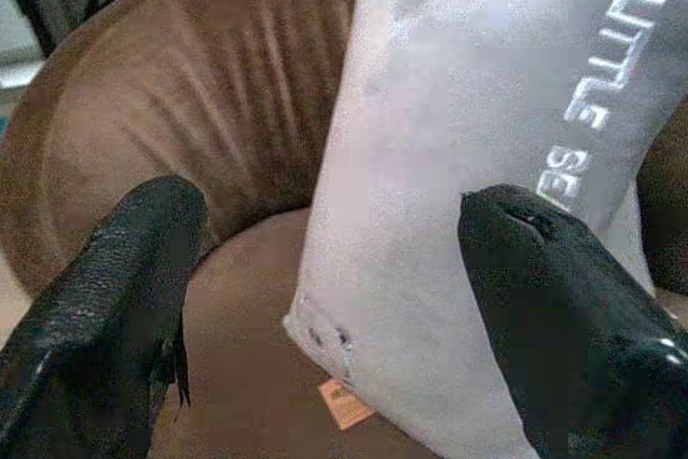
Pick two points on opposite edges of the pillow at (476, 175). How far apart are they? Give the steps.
Physical size ≈ 21.9 cm
Edges: (328, 143), (618, 207)
Apparent size = √((618 - 328)² + (207 - 143)²) = 297 px
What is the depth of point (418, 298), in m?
0.373
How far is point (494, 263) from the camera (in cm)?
8.8
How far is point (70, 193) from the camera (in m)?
0.565
